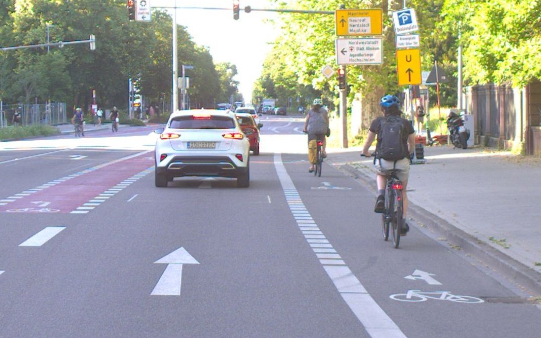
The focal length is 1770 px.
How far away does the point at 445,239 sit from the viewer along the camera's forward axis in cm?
2210

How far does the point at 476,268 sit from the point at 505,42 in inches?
1074

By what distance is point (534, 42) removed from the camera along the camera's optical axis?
45056mm

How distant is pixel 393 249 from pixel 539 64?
2295 centimetres

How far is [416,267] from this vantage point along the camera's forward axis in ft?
59.8

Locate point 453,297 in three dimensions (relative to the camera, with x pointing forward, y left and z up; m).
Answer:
(15.49, -1.59, -1.11)

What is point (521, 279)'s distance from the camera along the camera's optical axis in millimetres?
17218

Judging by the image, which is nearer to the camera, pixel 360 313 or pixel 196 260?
pixel 360 313

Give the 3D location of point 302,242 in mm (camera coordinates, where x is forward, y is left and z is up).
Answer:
(21076, -377, -867)

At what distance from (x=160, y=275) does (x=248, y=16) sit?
175 ft

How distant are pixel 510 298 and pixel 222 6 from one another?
55.2 meters

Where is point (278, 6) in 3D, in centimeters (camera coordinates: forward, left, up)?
(6980, -33, 634)

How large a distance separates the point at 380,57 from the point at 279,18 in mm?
6016

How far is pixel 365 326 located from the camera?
43.1 ft

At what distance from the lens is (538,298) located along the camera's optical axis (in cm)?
1564

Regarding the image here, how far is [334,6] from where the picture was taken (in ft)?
235

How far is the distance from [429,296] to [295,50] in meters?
58.3

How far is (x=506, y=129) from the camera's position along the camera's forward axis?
5674 centimetres

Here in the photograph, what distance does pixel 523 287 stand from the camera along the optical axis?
54.4ft
